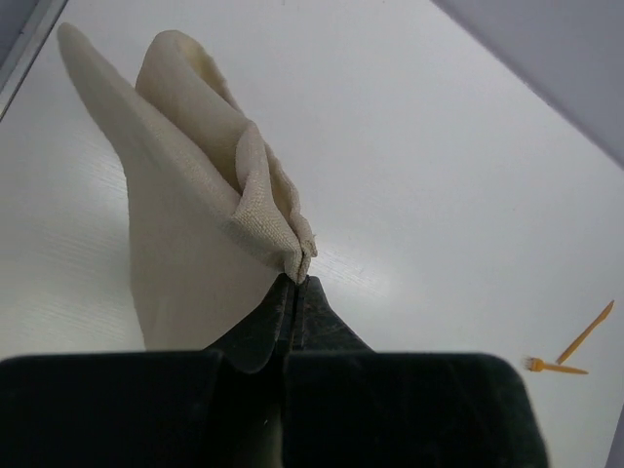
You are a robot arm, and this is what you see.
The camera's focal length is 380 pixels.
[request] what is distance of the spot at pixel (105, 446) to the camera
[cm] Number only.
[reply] 3.0
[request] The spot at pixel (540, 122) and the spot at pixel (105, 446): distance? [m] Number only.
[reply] 0.749
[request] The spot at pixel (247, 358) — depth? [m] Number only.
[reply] 0.072
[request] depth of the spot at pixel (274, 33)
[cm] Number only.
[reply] 44.7
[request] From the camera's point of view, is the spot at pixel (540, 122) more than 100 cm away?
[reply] no
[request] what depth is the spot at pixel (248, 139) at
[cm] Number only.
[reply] 20.8
